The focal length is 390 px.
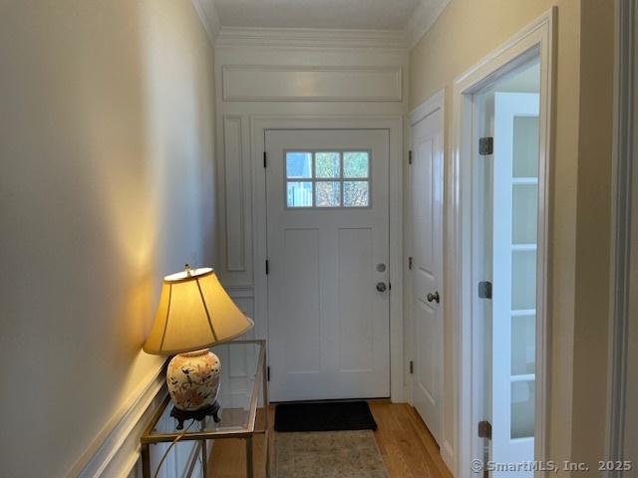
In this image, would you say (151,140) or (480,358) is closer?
(151,140)

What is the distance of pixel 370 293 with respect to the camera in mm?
2793

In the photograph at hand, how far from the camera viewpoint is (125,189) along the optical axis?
3.70ft

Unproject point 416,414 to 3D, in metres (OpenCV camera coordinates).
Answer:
(0.65, 1.18, 2.64)

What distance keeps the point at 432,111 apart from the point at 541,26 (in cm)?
101

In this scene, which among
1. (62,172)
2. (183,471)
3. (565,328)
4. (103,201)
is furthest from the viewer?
(183,471)

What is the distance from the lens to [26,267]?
0.70m

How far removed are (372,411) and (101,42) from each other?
2562 mm

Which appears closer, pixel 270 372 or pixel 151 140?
pixel 151 140

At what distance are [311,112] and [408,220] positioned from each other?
39.3 inches

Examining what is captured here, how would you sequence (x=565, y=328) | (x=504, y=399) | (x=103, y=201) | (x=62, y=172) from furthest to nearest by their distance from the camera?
1. (x=504, y=399)
2. (x=565, y=328)
3. (x=103, y=201)
4. (x=62, y=172)

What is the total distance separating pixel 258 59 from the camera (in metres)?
2.62

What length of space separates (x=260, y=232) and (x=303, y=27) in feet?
4.49

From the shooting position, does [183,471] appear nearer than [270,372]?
Yes

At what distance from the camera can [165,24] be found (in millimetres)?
1579

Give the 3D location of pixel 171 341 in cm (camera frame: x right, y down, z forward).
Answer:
(-41, 29, 110)

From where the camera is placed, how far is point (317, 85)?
8.76 feet

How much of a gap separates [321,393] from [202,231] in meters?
1.46

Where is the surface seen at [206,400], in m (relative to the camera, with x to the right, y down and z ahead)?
(-0.34, 0.50, 1.21)

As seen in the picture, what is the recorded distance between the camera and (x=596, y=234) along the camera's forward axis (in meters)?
1.05

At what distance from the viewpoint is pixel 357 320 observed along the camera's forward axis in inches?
110

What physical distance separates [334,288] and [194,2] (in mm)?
1904

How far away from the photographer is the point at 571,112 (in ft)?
3.69
